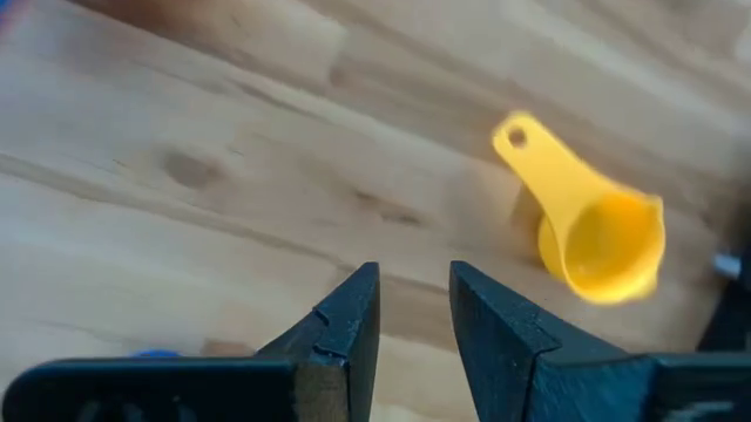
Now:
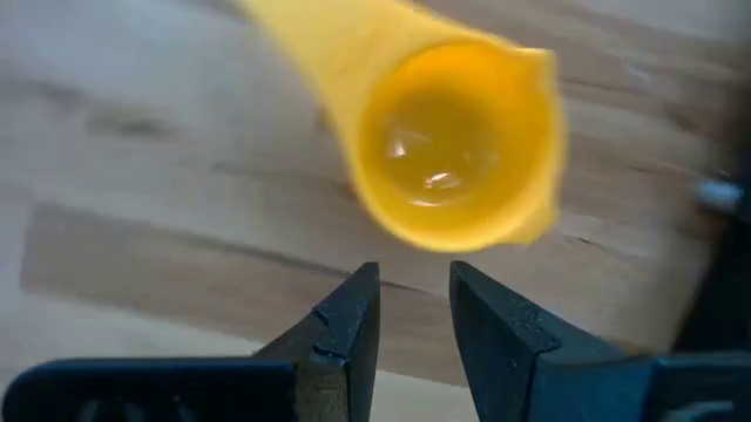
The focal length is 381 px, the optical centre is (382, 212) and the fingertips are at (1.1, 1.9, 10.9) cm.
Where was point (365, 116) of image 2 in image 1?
[569, 229]
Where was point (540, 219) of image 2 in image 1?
[648, 286]
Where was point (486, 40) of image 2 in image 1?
[630, 194]
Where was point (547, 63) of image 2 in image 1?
[661, 207]
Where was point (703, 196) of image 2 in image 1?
[717, 265]
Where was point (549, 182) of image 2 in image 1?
[655, 266]
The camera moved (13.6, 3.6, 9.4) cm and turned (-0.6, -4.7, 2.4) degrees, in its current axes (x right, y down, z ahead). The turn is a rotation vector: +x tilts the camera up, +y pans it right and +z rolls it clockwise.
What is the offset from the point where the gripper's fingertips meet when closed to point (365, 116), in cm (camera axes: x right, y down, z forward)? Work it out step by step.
In image 1: (569, 229)
Lens distortion: small
Corrected for the turn = (569, 229) rotated by (0.6, 4.7, -2.4) degrees = (610, 217)
Shift in x = 610 - 365 = 245 px
Pixels from centre = 610 - 382 = 228 px
Depth = (focal length * move right - pixels from centre * move ahead) / shift = (381 * 13.6 - 228 * 9.4) / 245 = (5181.6 - 2143.2) / 245 = 3038.4 / 245 = 12.4 cm
Right of the camera = (x - centre x) * depth / focal length = (365 - 382) * 12.4 / 381 = -0.6 cm
Down from the camera = (y - centre y) * depth / focal length = (116 - 212) * 12.4 / 381 = -3.1 cm
Offset = (right, down, depth) - fingertips = (-0.6, -3.1, 12.4) - (1.1, 1.9, 10.9) = (-1.7, -5.0, 1.5) cm
Would the fingertips close on that exact spot? no
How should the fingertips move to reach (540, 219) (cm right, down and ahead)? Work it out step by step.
In image 1: (648, 286)
Lens distortion: small
Corrected for the turn = (648, 286) rotated by (0.6, 4.7, -2.4) degrees = (700, 274)
Shift in x = 700 - 540 = 160 px
Pixels from centre = 700 - 382 = 318 px
Depth = (focal length * move right - pixels from centre * move ahead) / shift = (381 * 13.6 - 318 * 9.4) / 160 = (5181.6 - 2989.2) / 160 = 2192.4 / 160 = 13.7 cm
Right of the camera = (x - centre x) * depth / focal length = (540 - 382) * 13.7 / 381 = 5.7 cm
Down from the camera = (y - centre y) * depth / focal length = (219 - 212) * 13.7 / 381 = 0.3 cm
Offset = (right, down, depth) - fingertips = (5.7, 0.3, 13.7) - (1.1, 1.9, 10.9) = (4.6, -1.6, 2.8) cm
Would the fingertips close on that exact spot? no
